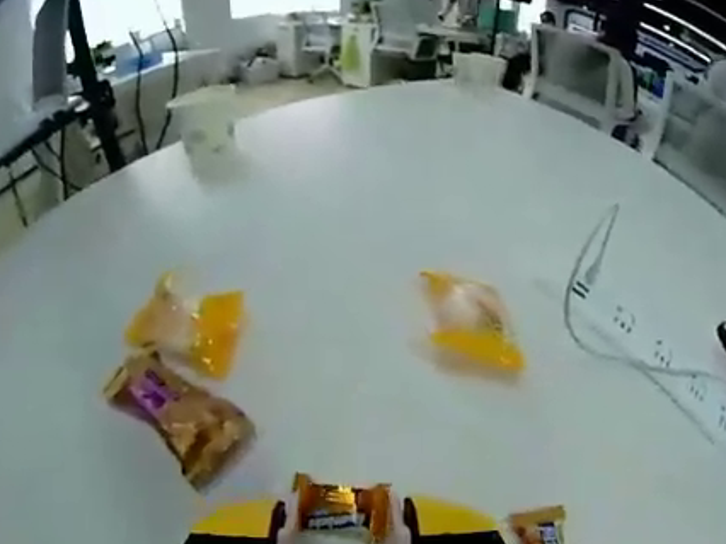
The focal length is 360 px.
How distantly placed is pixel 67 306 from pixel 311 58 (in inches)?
177.29

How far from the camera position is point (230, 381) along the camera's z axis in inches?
6.93

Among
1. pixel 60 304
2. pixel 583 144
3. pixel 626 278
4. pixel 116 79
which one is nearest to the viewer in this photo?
pixel 60 304

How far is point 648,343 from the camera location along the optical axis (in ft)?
0.66

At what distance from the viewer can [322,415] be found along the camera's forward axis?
0.16 meters

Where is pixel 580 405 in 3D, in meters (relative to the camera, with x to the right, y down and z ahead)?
(0.126, 0.070, 0.168)

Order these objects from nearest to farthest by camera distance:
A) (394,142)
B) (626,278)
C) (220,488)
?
1. (220,488)
2. (626,278)
3. (394,142)

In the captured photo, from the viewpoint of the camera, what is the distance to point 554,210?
32.1cm

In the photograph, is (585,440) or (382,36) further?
(382,36)

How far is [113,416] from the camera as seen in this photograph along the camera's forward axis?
0.503 feet

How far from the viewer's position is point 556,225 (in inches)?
11.85

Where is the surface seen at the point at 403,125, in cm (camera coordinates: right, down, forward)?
(5.5, -20.2, 46.4)

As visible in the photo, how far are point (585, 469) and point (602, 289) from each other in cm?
15.3

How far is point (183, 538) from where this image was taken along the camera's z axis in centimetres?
11.2

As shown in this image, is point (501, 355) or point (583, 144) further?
point (583, 144)

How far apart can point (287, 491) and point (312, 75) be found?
4.54 metres

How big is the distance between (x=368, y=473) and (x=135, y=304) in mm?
192

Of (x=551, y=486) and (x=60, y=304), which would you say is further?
(x=60, y=304)

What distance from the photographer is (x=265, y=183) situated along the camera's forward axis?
1.094 ft

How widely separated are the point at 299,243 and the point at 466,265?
12.2 cm

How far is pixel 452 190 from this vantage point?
1.085 ft

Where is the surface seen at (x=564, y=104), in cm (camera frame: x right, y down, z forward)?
(96.0, -84.2, 140.6)

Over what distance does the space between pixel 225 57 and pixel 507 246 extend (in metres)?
4.77
